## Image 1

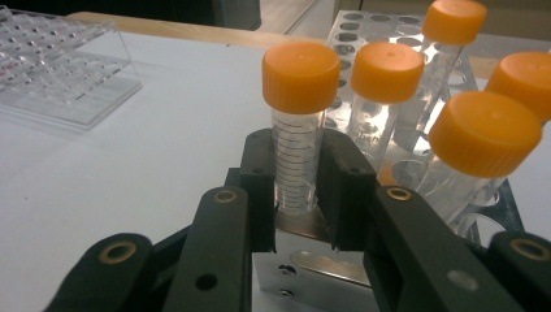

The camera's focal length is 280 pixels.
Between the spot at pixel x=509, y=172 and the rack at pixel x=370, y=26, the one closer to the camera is the spot at pixel x=509, y=172.
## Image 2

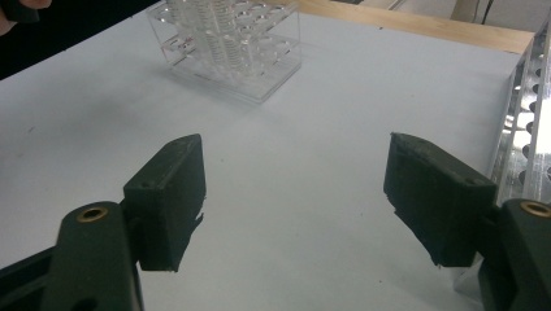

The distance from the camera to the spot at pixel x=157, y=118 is thirty centimetres.
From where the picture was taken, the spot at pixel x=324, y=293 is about seventeen centimetres away.
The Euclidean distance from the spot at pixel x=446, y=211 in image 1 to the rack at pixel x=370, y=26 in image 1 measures twenty-one centimetres.
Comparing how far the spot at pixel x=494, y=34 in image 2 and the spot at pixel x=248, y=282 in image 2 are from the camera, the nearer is the spot at pixel x=248, y=282 in image 2.
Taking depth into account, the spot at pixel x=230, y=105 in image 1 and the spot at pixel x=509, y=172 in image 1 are twenty-five centimetres apart.
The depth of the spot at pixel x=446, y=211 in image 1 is eight centimetres.
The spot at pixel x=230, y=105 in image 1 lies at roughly twenty-nine centimetres from the camera.
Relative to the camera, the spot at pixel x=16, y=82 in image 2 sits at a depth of thirty-eight centimetres.
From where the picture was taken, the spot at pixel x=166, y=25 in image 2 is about thirty-three centimetres away.
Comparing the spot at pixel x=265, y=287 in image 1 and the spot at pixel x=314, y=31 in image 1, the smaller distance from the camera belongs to the spot at pixel x=265, y=287 in image 1.
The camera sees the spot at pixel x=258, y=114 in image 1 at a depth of twenty-eight centimetres.
